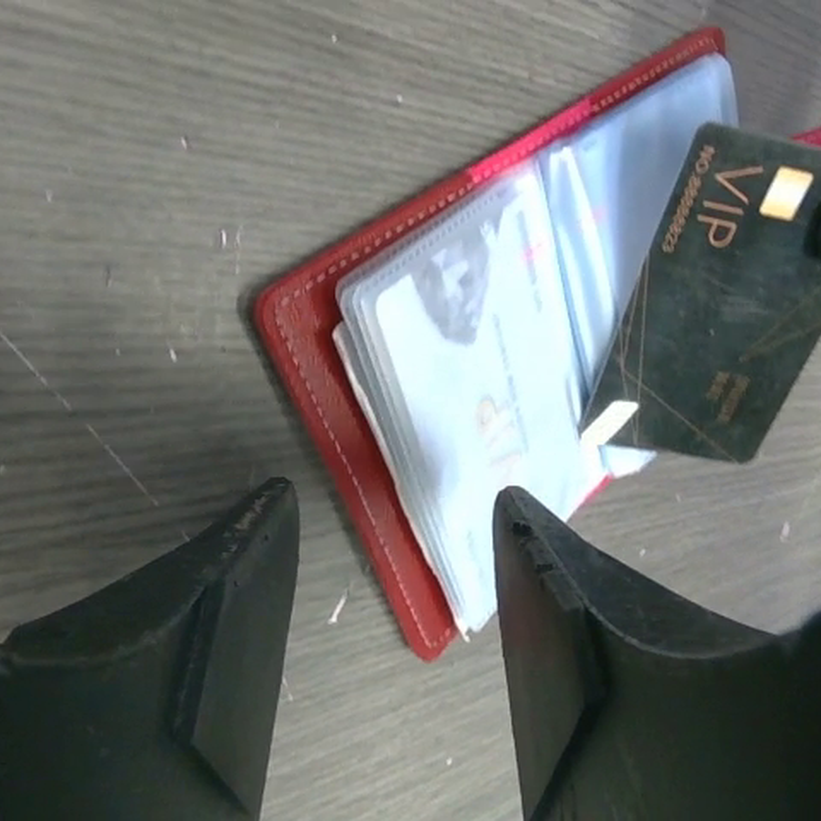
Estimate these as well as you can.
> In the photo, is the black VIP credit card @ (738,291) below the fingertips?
no
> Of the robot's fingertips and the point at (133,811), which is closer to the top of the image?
the robot's fingertips
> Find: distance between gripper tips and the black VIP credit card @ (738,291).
4.1 inches
